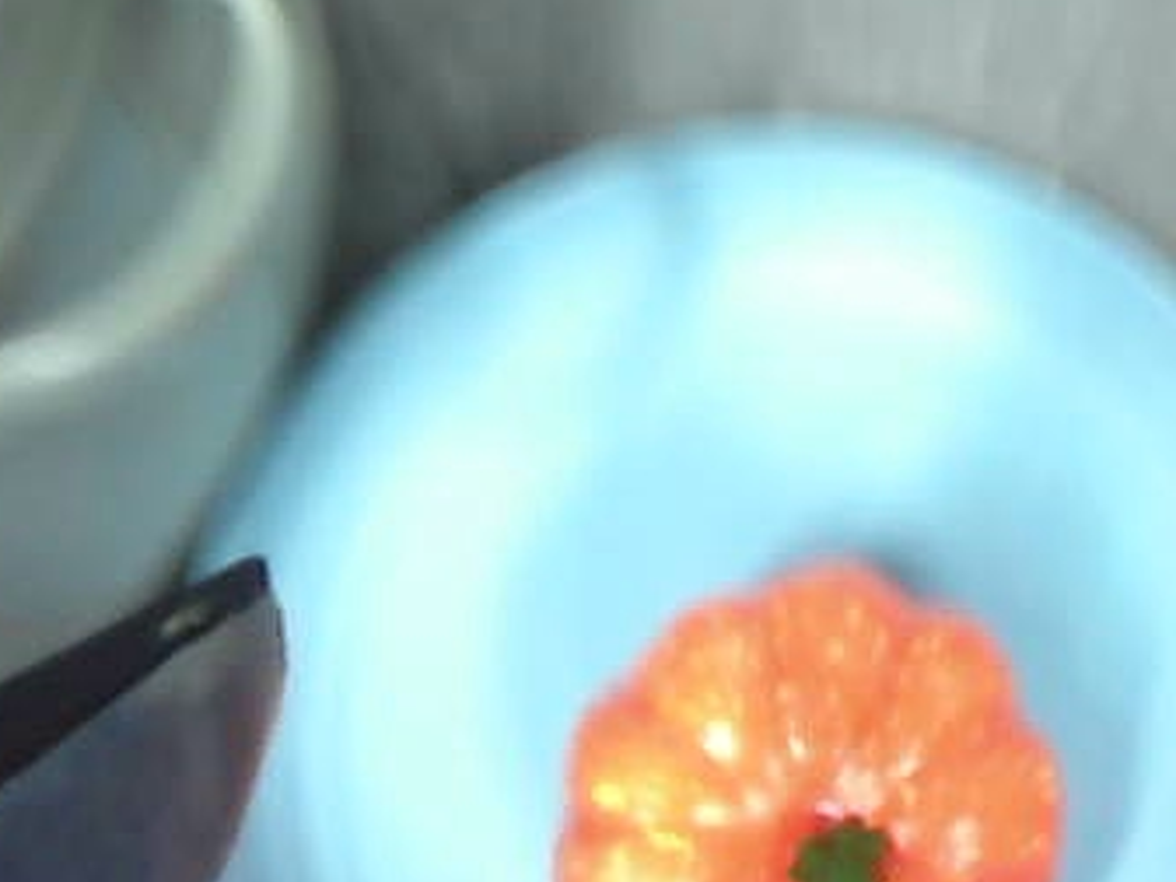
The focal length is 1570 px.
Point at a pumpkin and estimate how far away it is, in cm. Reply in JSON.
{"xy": [813, 789], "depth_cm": 22.6}
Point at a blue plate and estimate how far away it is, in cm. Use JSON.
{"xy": [712, 355], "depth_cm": 30.7}
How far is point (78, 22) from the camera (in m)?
0.20
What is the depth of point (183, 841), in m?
0.11
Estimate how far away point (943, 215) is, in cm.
29.8
